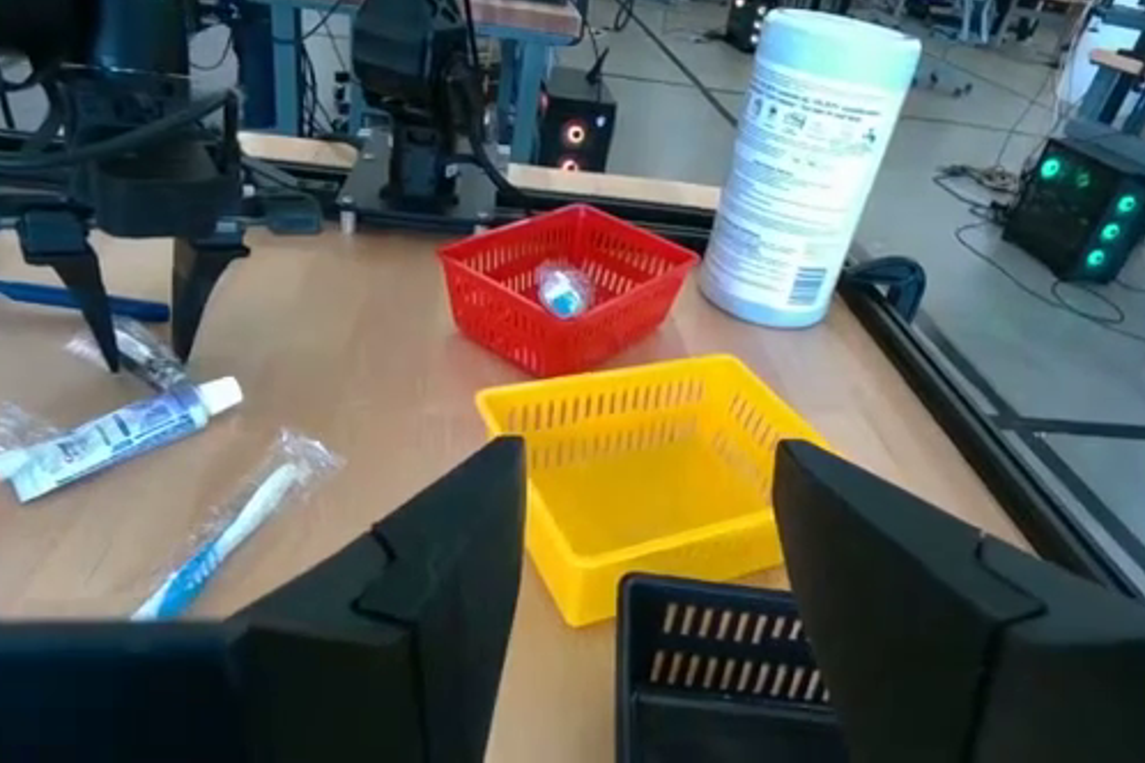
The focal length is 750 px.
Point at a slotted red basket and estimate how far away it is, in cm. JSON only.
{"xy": [502, 258], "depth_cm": 52.4}
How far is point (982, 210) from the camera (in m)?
3.81
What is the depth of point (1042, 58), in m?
4.49
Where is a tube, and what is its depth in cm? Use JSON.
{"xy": [168, 417], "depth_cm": 36.4}
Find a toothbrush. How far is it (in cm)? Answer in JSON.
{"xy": [189, 577], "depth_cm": 30.4}
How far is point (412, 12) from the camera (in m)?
0.53
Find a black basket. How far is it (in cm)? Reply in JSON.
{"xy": [720, 690], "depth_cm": 29.4}
